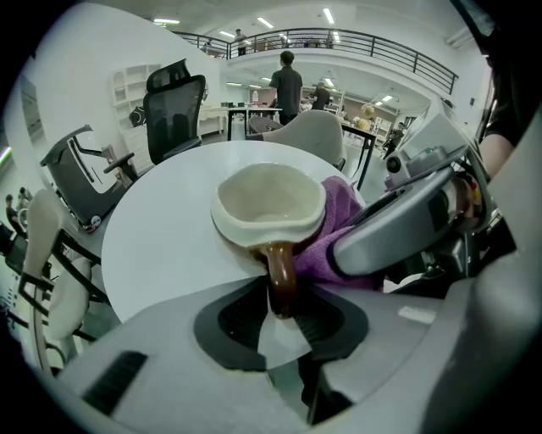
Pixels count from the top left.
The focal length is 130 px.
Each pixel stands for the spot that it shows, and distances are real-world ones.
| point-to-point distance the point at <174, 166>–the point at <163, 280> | 29 cm |
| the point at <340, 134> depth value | 55 cm |
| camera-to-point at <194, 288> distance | 11 cm |
